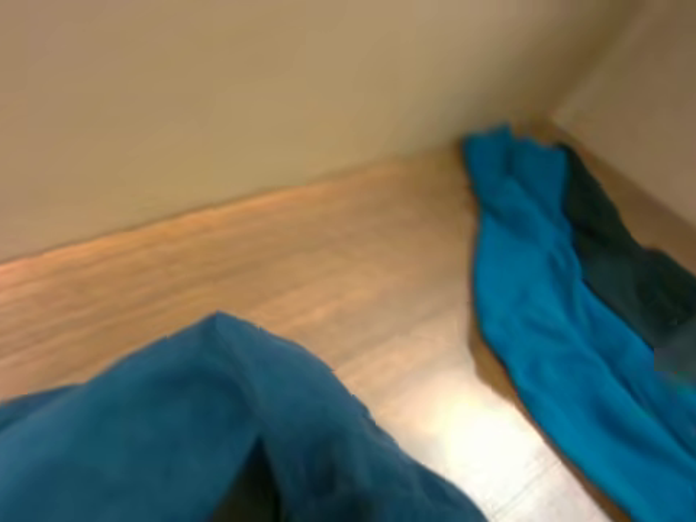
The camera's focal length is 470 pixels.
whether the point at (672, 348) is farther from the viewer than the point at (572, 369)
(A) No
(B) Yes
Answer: A
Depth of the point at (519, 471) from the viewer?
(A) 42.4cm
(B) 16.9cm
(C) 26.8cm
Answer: A
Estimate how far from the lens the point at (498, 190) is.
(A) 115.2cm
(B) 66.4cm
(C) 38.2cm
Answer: B
